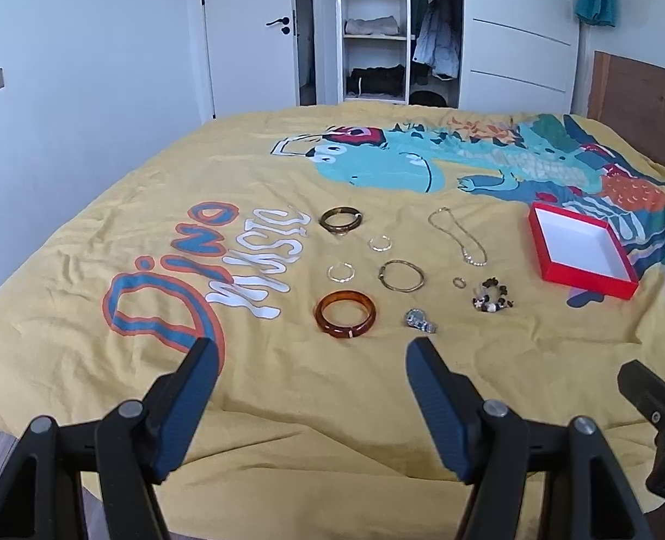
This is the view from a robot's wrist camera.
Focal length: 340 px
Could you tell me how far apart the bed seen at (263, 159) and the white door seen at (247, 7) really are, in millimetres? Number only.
1664

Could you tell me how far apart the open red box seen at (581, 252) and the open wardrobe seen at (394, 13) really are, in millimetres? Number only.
1953

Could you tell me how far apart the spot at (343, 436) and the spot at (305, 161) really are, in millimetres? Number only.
687

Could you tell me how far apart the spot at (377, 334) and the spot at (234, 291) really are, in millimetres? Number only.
196

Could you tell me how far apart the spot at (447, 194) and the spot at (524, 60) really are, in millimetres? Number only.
1424

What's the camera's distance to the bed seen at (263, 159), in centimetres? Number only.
83.4

